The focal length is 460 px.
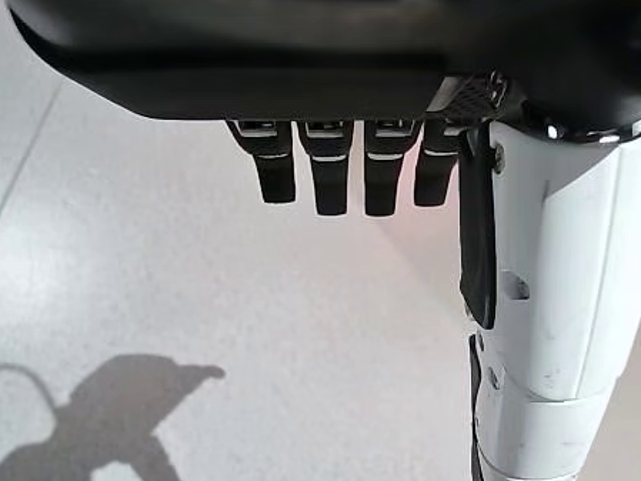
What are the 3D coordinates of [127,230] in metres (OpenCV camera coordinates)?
(-0.245, -0.012, 0.616)

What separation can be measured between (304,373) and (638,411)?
2.510 feet

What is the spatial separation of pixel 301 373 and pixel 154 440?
196 millimetres

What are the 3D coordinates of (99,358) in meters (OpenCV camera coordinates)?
(-0.236, 0.128, 0.520)

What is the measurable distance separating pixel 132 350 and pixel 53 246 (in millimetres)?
154

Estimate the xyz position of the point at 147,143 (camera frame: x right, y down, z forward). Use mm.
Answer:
(-254, -143, 710)

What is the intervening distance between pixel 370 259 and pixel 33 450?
526mm

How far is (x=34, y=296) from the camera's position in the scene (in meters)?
0.527

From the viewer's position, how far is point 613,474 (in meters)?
0.786

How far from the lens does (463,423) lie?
2.301ft

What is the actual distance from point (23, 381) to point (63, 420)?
54 millimetres

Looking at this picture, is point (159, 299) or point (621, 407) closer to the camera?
point (159, 299)

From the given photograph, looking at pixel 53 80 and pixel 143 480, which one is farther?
pixel 53 80

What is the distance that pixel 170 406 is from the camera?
1.725 feet

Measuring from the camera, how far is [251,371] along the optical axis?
23.34 inches

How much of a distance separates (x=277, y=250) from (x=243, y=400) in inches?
9.30

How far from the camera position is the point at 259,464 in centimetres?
53.6

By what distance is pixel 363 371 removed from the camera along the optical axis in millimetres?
672

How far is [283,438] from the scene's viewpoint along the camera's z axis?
22.23 inches

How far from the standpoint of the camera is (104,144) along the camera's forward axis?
26.52 inches

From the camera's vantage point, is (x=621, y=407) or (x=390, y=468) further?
(x=621, y=407)
